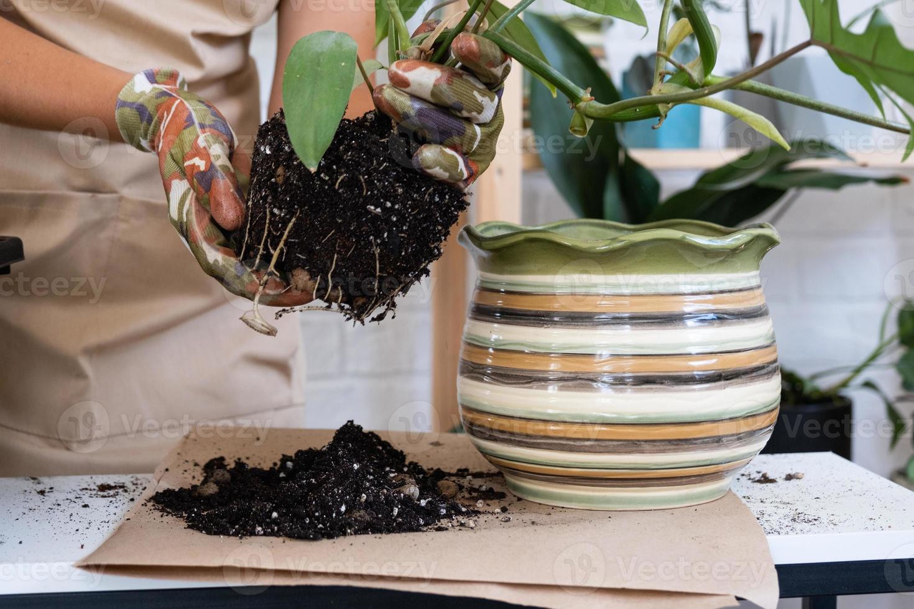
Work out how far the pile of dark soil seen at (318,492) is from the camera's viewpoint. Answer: Around 84.0 cm.
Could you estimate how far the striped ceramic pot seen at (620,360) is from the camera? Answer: 83.4 cm or so.
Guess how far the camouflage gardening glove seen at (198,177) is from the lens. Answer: The camera is 90.4 cm from the camouflage gardening glove seen at (198,177).
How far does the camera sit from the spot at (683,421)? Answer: Looks like 83.2 cm.
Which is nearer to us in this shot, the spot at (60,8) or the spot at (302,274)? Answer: The spot at (302,274) is in front.
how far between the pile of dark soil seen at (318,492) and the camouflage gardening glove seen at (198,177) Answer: It's about 24.7 cm.
